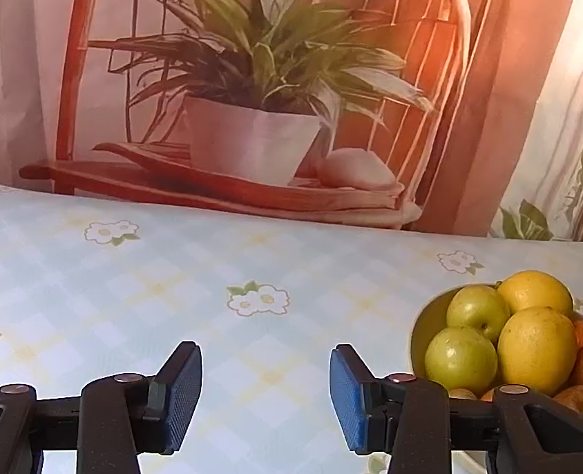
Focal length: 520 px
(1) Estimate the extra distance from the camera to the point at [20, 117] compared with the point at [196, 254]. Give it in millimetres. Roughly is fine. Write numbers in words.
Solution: Eighty-four millimetres
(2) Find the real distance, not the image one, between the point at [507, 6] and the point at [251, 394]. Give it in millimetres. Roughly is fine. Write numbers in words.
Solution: Four hundred forty-eight millimetres
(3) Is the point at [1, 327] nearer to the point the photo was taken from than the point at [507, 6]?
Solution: Yes
